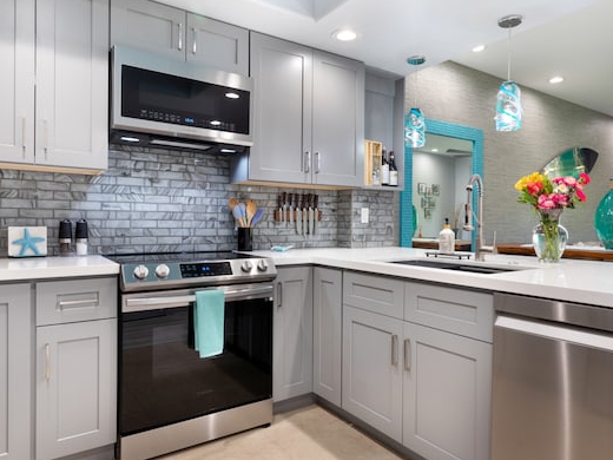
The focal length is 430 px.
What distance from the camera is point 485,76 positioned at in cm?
447

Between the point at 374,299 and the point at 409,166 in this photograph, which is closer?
the point at 374,299

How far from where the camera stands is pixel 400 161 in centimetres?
341

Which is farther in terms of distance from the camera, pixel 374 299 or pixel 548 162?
pixel 548 162

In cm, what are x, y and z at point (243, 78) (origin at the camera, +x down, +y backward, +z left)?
(-91, -261, 38)

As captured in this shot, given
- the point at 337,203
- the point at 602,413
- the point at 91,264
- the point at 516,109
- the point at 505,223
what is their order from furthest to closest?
the point at 505,223 > the point at 337,203 > the point at 516,109 > the point at 91,264 > the point at 602,413

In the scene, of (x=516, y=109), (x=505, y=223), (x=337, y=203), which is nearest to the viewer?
(x=516, y=109)

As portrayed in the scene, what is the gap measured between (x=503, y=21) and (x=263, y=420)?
266 cm

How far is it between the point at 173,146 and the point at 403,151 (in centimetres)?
177

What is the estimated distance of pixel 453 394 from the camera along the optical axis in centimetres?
176

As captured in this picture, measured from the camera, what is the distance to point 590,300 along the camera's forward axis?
1.29m

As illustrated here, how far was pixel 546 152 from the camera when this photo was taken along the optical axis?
5241 mm

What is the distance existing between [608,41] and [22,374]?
5.04m

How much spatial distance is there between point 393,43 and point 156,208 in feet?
6.11

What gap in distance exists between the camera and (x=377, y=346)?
2167 millimetres

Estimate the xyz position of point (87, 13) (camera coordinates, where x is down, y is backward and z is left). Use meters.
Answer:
(-1.08, -2.21, 1.09)

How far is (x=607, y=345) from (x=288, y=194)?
91.4 inches

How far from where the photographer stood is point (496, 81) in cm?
460

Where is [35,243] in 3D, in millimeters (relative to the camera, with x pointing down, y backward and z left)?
(68, -2250, 1367)

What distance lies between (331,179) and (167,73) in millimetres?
1248

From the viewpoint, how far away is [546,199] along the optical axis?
207 cm

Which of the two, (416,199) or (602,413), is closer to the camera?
(602,413)

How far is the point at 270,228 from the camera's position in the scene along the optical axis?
10.3 ft
